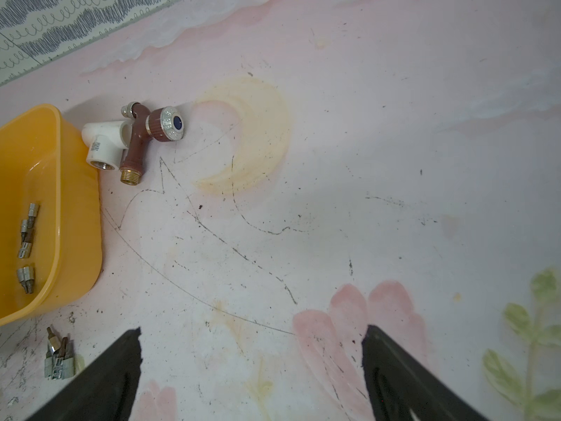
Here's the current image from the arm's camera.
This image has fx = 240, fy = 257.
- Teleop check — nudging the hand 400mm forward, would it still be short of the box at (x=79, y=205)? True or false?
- False
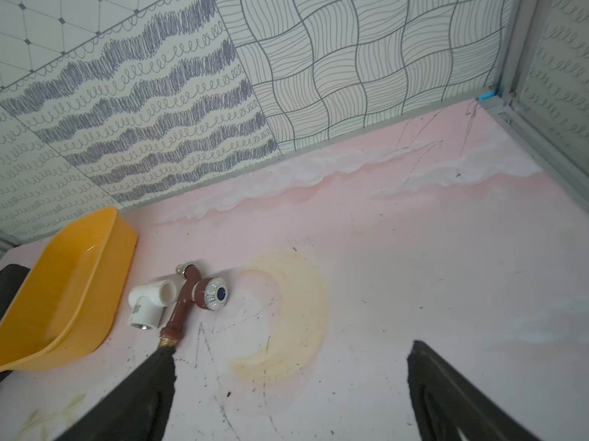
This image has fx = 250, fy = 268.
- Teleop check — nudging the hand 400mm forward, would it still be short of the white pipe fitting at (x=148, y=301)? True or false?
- False
